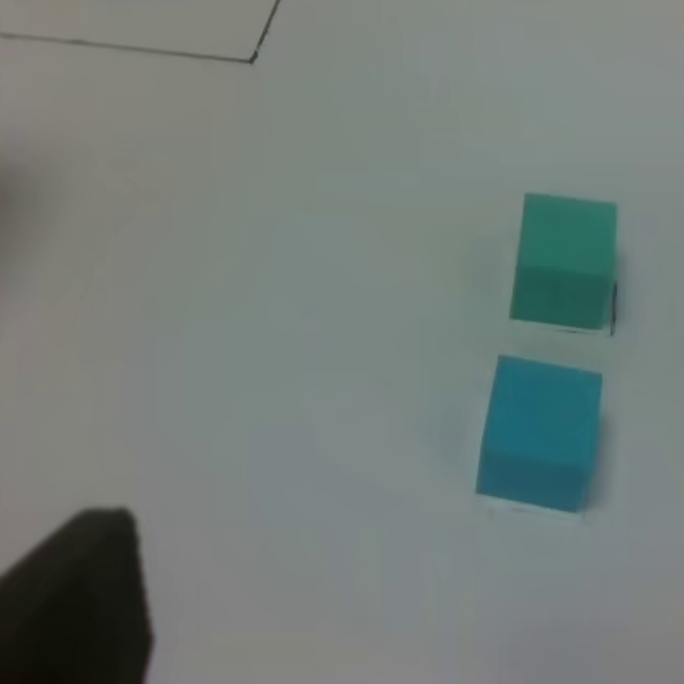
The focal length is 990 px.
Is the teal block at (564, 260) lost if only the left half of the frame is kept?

yes

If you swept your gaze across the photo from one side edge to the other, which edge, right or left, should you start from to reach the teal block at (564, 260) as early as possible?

right

